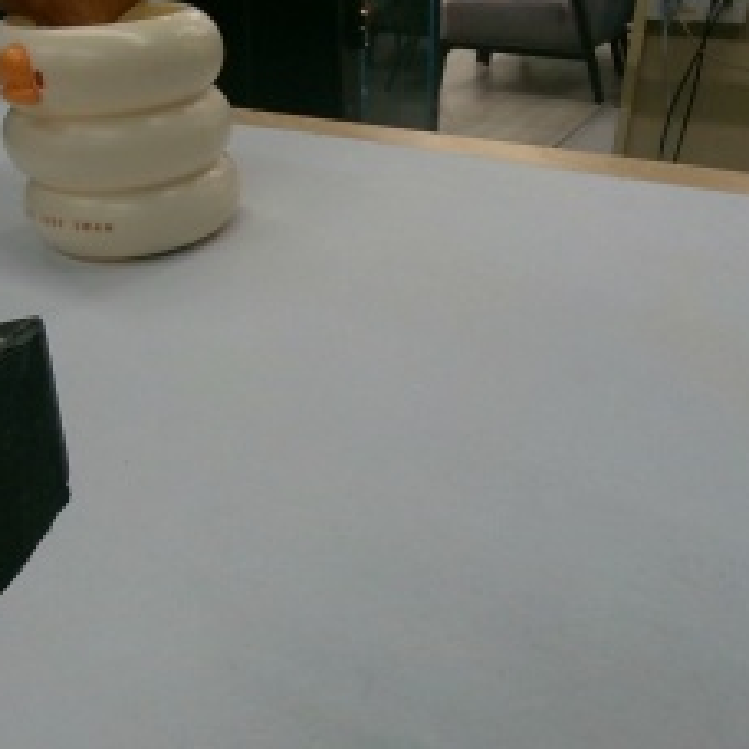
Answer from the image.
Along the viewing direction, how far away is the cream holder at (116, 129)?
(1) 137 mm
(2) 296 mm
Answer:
(2) 296 mm
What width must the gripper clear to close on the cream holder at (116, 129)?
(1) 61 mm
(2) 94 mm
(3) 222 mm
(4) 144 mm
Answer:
(2) 94 mm
